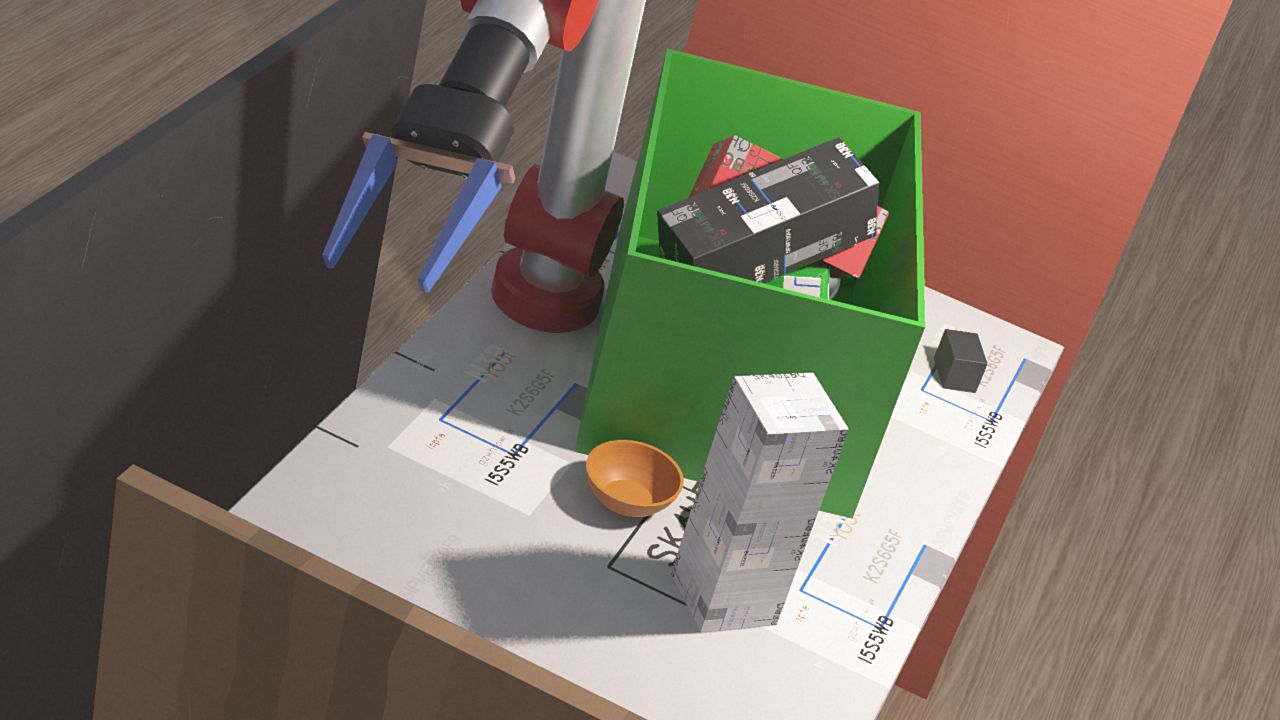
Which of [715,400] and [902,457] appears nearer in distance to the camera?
[715,400]

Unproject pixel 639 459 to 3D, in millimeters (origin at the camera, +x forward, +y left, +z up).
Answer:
(1863, 0, -89)

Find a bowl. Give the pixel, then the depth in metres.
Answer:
(633,477), 1.862 metres

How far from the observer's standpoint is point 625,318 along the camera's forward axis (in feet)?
5.88

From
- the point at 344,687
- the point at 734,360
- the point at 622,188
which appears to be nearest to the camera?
the point at 344,687

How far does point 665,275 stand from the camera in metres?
1.76

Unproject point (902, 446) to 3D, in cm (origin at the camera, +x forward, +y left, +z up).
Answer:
(200.0, -25.2, -8.3)

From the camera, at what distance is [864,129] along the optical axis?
208.6 centimetres

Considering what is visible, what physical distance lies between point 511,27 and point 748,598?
0.51m

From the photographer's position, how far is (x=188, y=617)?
5.126 feet

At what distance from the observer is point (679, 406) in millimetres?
1841

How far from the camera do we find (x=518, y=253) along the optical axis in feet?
6.73

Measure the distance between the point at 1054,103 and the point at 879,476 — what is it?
1.962 ft

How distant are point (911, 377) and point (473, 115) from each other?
0.71m

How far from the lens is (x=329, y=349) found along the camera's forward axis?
251.6 centimetres

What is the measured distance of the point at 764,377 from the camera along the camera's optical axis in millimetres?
1661

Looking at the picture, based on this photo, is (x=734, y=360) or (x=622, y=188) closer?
(x=734, y=360)

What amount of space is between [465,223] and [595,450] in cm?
38.2
